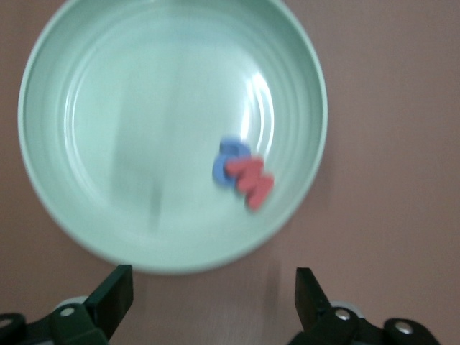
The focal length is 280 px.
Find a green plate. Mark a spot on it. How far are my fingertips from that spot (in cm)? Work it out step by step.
Where the fingertips would meet: pixel (214, 280), depth ~ 16.4 cm
Green plate: pixel (144, 108), depth ~ 19.9 cm
Forward = object depth - fingertip depth = 19.9 - 16.4 = 3.5 cm
Right of the fingertips ~ -5.3 cm
Down from the fingertips ~ -11.0 cm
Distance = sqrt(forward**2 + right**2 + down**2) = sqrt(3.5**2 + (-5.3)**2 + (-11.0)**2) = 12.7 cm
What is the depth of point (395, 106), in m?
0.20
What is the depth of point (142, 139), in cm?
19.8
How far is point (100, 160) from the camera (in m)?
0.20
